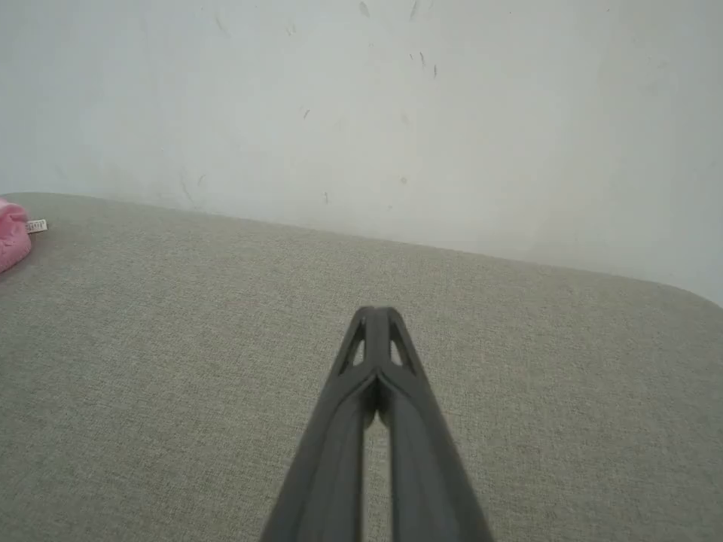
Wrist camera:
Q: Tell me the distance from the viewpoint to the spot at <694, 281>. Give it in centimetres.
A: 53.3 cm.
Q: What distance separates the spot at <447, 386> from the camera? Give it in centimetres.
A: 27.5 cm.
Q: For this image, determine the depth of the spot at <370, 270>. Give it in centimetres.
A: 40.5 cm.
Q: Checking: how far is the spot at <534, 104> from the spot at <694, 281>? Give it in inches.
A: 14.7 in.
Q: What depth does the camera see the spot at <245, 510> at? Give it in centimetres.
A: 20.8 cm.
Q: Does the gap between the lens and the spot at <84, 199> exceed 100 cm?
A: No.
